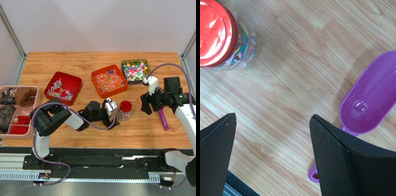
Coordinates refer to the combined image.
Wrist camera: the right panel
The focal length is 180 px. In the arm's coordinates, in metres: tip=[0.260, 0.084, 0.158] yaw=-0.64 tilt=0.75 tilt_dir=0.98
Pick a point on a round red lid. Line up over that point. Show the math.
Round red lid: at (202, 33)
Where the gripper would land: (276, 95)
Gap right in the picture ≈ -0.058 m
Gap up in the picture ≈ 0.071 m
Picture right, in the arm's axes = (cos(yaw), sin(yaw)) = (cos(-0.64), sin(-0.64)) = (0.802, -0.597)
Picture up, in the arm's axes = (-sin(yaw), cos(yaw)) = (0.597, 0.802)
Move = gap right × picture right + gap up × picture up = -0.058 × (0.802, -0.597) + 0.071 × (0.597, 0.802) = (-0.004, 0.092) m
New position = tip + move = (0.260, 0.084) + (-0.004, 0.092) = (0.256, 0.176) m
Distance to move = √((-0.004)² + 0.092²) = 0.092 m
Lined up to begin with (within 0.02 m)? 0.092 ≥ 0.02, so no
